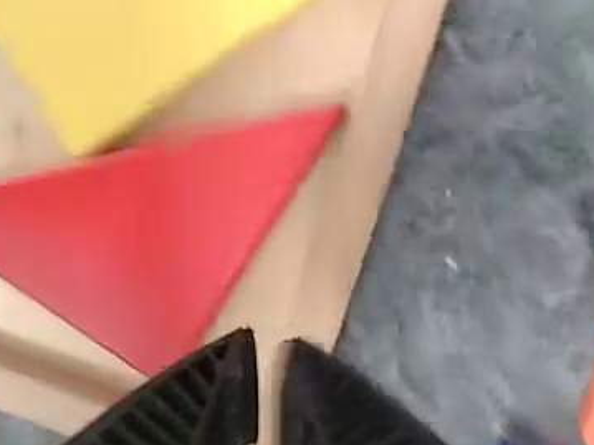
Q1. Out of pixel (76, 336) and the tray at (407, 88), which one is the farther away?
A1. Pixel (76, 336).

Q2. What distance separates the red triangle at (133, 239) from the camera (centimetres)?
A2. 15.1 centimetres.

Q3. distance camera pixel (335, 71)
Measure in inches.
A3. 5.6 inches.

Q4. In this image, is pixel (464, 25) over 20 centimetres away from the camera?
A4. No.

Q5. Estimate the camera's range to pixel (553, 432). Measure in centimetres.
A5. 15.4 centimetres.

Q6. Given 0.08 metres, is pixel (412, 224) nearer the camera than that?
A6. No.

